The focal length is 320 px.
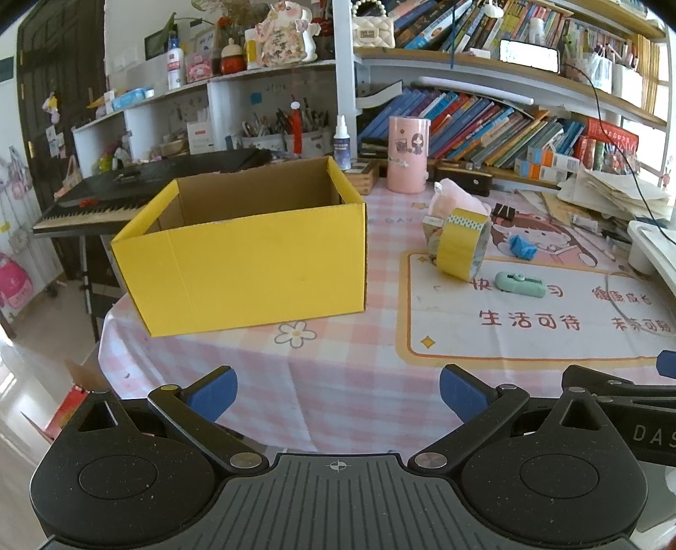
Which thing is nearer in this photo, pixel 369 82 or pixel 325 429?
pixel 325 429

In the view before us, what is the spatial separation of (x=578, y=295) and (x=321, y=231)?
1.126 feet

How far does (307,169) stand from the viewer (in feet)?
1.390

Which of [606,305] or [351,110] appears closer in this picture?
[606,305]

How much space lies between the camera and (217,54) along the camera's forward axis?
2.212ft

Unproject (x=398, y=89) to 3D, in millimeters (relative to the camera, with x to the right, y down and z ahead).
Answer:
(141, -485, 640)

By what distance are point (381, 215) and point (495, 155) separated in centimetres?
44.7

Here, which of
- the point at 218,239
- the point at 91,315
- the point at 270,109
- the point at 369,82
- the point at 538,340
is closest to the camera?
the point at 218,239

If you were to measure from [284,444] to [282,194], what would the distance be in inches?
13.86

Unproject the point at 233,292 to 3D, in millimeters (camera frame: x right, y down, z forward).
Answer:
(-99, 1, 282)

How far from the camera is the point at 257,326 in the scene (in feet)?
1.021

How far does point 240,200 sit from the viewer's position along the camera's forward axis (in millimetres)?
433

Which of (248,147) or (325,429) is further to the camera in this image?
(248,147)

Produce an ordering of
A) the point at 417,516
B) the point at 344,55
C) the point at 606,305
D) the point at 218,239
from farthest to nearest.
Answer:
1. the point at 344,55
2. the point at 606,305
3. the point at 218,239
4. the point at 417,516

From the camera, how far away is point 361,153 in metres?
0.743

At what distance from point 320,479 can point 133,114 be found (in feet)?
4.129

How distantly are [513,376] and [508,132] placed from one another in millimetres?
706

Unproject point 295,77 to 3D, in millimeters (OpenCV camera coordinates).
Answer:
(-147, -708, 866)

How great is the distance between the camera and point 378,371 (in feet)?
0.865

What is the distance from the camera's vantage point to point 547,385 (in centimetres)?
23.2

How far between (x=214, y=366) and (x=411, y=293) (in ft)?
0.756

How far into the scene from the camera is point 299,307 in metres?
0.306

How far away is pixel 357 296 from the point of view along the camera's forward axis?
31.1 cm
